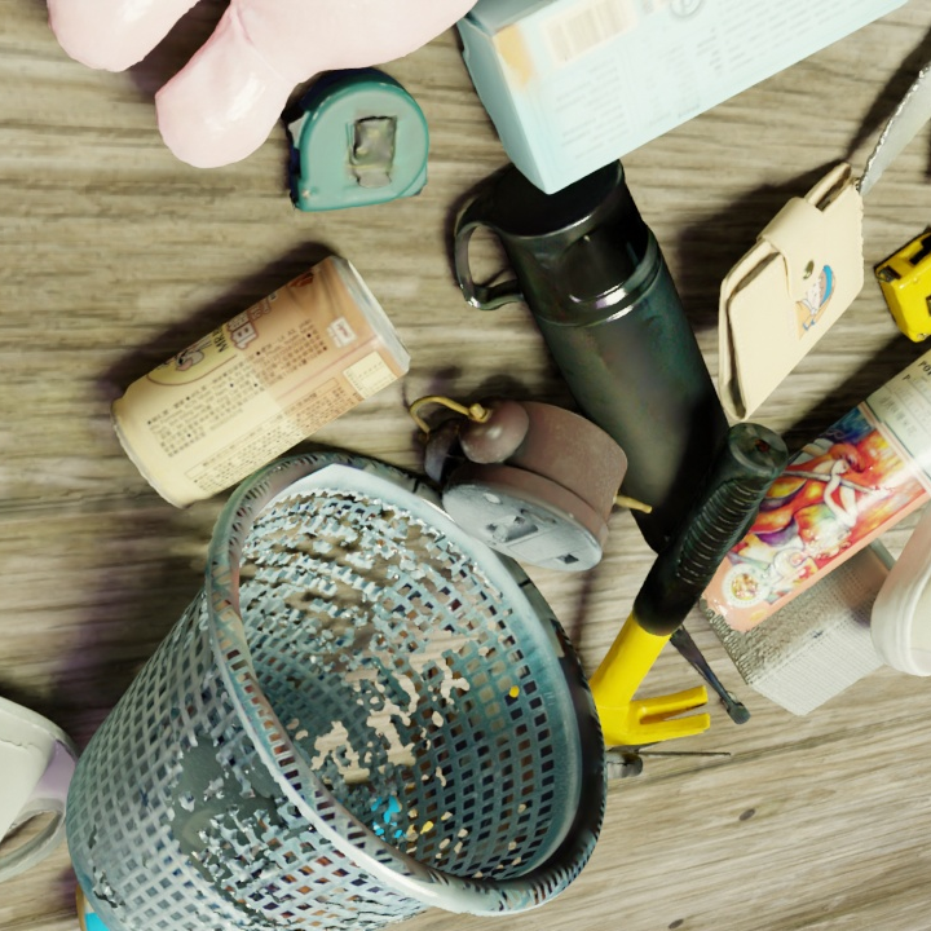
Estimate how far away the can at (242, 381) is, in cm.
50.0
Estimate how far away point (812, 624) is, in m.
0.719
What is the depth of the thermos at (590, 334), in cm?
58.4
